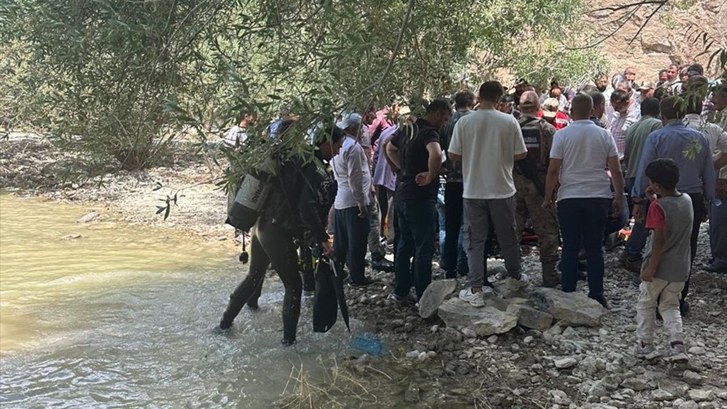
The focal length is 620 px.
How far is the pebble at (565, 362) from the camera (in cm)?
488.7
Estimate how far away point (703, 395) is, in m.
4.182
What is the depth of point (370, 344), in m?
5.738
